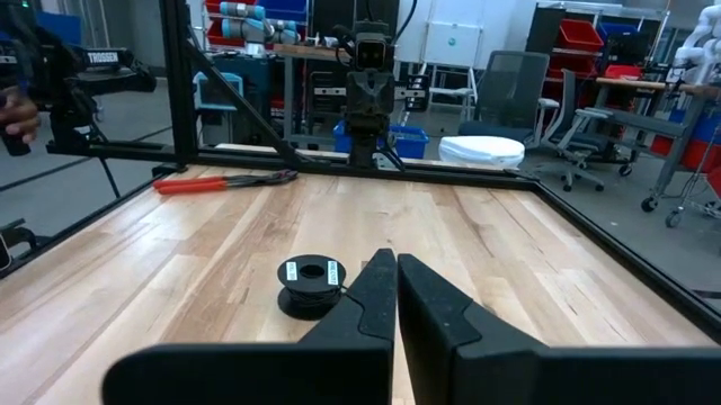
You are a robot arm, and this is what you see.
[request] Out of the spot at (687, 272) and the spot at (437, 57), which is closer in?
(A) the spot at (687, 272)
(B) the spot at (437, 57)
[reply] (A) the spot at (687, 272)
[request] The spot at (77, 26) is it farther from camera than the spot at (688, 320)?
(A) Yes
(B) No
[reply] (A) Yes
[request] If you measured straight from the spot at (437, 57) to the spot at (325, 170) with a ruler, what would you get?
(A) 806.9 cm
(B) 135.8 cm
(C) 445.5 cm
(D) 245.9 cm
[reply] (C) 445.5 cm
